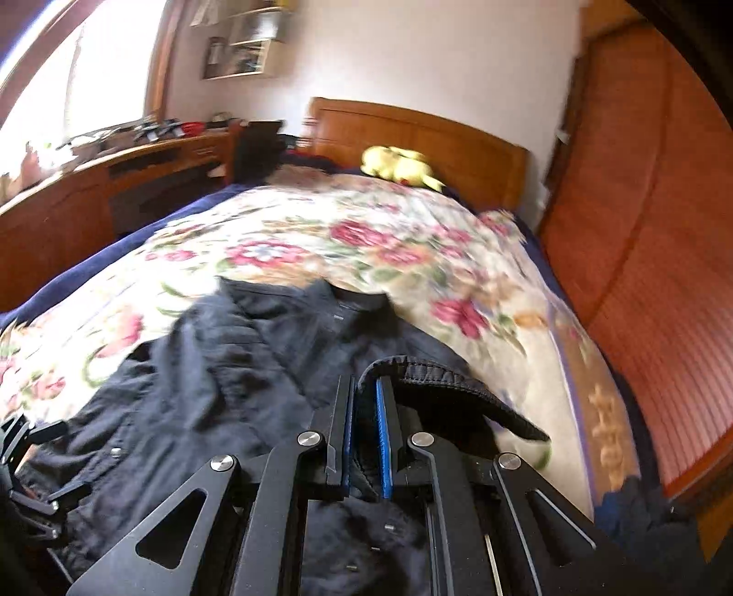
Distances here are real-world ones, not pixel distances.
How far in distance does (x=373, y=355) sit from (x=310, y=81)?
1.862m

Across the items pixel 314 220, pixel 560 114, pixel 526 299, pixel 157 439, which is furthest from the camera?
pixel 560 114

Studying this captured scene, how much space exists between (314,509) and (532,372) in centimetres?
45.6

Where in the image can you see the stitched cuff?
(440, 371)

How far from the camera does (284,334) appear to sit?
45.1cm

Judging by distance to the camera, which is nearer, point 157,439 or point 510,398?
point 157,439

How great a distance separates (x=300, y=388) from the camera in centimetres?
37.6

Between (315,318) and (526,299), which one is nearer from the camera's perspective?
(315,318)

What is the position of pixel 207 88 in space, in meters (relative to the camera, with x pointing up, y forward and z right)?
(1.580, 1.353, -1.092)

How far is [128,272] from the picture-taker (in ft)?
1.709

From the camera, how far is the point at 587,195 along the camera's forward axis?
0.867 m

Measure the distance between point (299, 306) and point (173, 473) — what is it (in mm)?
350

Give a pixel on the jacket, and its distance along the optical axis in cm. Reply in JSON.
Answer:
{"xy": [206, 366], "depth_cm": 35.8}

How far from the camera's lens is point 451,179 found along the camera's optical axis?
4.921ft

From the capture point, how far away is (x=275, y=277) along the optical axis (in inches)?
24.05

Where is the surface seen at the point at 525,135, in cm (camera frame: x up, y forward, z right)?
(106.9, 131.0, 98.7)

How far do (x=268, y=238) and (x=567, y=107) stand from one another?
5.856 feet

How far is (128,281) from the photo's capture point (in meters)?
0.497

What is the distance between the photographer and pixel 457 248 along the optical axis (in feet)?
3.082
